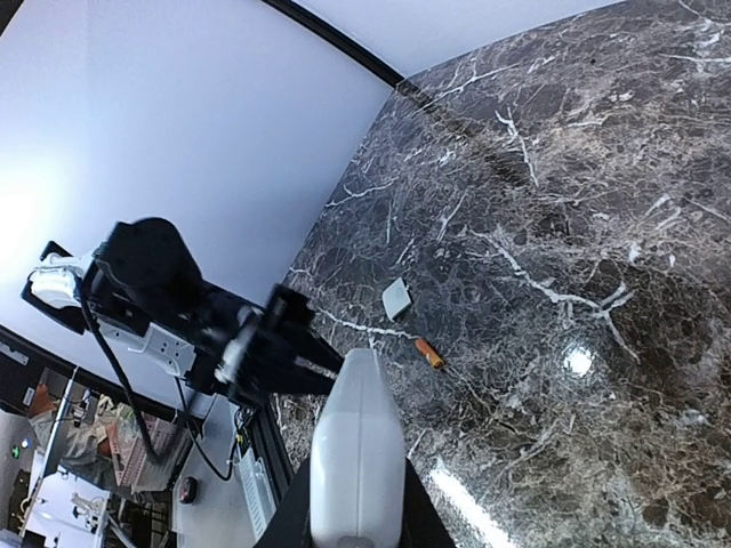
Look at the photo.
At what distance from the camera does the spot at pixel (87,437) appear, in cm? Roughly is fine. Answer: 92 centimeters.
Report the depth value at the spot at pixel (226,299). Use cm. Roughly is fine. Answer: 31 centimeters.
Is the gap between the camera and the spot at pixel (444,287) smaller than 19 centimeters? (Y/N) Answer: N.
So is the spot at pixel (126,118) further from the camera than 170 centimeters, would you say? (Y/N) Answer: N.
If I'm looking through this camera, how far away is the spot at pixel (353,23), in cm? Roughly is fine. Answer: 75 centimeters.
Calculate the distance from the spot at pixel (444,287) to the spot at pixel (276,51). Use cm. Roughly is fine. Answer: 72 centimeters.
